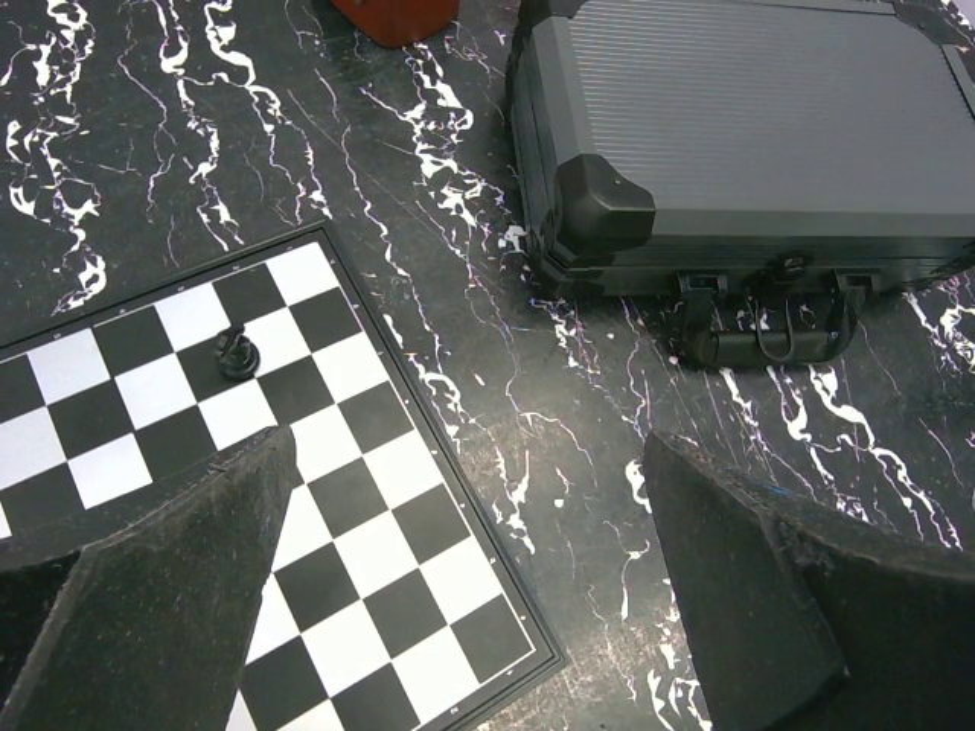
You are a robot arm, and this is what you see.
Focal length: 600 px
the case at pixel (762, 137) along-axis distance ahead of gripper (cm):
27.8
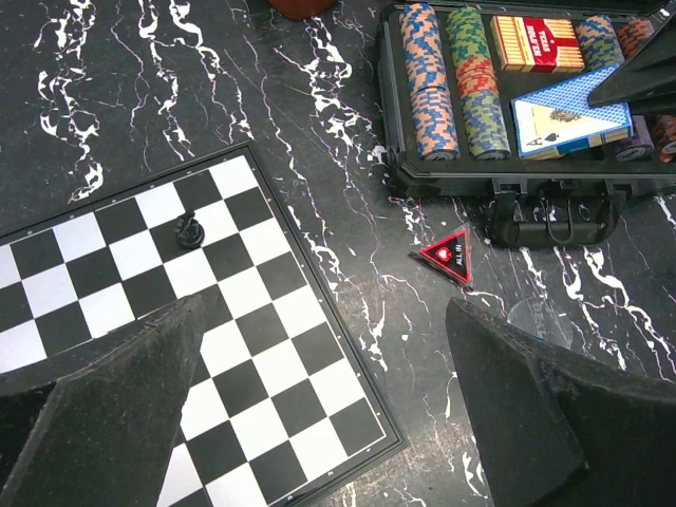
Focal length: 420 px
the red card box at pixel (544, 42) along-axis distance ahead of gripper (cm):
37.5
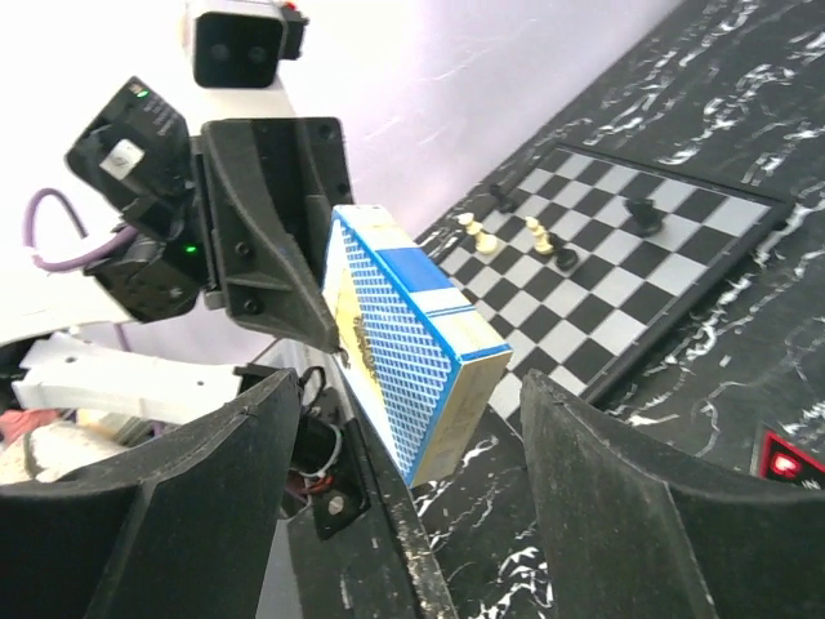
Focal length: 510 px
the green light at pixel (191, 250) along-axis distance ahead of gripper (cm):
17.5
